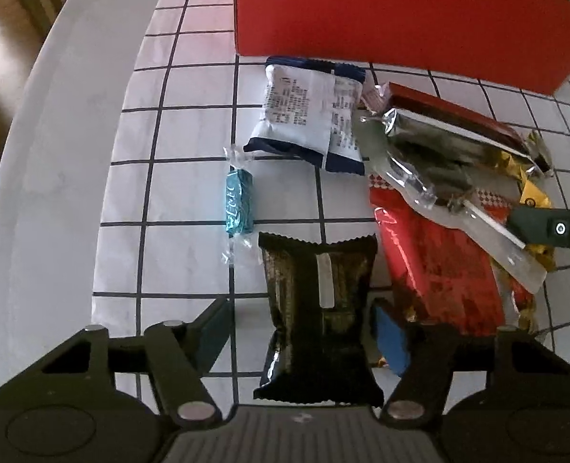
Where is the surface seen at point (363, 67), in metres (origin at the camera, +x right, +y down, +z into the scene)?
(0.055, -0.116, 0.230)

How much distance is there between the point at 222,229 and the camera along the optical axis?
0.18 meters

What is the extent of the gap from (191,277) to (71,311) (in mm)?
70

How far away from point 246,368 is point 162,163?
0.12 metres

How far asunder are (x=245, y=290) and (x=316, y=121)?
9.7cm

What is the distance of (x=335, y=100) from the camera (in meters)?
0.20

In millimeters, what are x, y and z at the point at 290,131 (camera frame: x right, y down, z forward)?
(3, -53, 186)

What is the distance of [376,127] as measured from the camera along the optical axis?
0.18m

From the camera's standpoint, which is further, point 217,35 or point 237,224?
point 217,35

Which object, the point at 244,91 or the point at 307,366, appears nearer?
the point at 307,366

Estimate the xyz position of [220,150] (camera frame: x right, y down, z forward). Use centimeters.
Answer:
(-3.7, -4.6, 19.9)

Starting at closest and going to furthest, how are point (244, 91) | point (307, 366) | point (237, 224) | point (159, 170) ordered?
point (307, 366), point (237, 224), point (159, 170), point (244, 91)

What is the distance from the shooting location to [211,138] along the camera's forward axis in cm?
20.1

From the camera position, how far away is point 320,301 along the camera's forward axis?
0.14 meters

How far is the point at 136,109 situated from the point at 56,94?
7.7 centimetres

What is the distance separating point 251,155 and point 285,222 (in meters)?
0.04

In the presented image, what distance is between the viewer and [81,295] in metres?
0.17

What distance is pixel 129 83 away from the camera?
0.700ft

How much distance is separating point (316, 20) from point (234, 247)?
0.480 ft

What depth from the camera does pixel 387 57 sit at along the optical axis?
0.23m

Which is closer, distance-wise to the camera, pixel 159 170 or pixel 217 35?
pixel 159 170

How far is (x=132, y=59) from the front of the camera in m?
0.22

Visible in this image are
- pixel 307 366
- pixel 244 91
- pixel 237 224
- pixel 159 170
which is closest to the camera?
pixel 307 366
